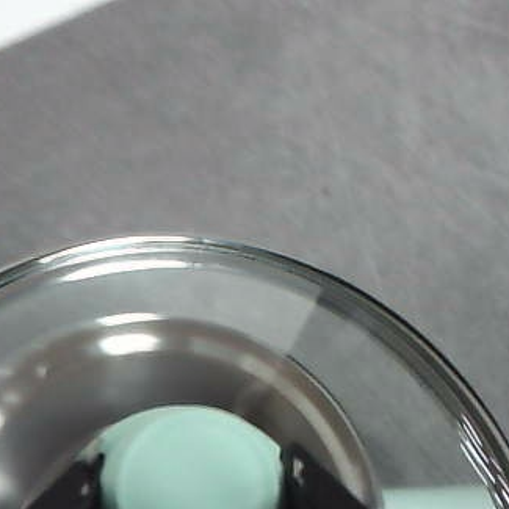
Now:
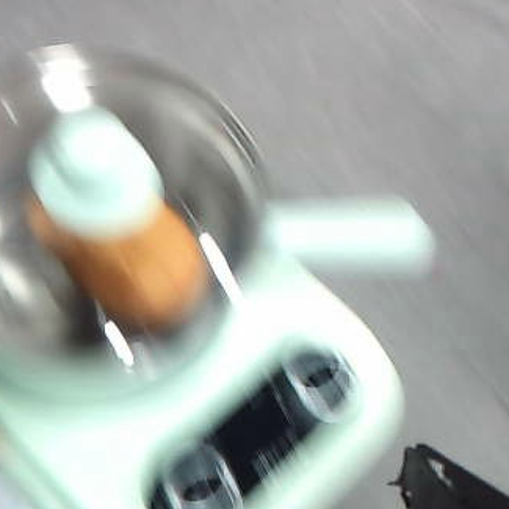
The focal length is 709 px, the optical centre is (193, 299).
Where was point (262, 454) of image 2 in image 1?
out of view
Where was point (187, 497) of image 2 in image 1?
out of view
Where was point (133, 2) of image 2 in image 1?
[181, 206]
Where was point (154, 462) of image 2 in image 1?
out of view
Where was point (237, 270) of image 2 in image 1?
out of view
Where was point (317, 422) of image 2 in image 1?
out of view
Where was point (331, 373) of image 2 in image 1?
out of view
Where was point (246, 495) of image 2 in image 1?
out of view
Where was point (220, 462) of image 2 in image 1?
out of view
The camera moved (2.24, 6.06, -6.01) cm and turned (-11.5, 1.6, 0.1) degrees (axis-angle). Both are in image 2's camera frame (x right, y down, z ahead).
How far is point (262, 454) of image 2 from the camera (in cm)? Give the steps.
Same point in image 1: out of view, so can't triangulate
Depth ≈ 35.9 cm
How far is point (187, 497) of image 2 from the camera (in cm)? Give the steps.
Same point in image 1: out of view, so can't triangulate
Depth ≈ 33.3 cm
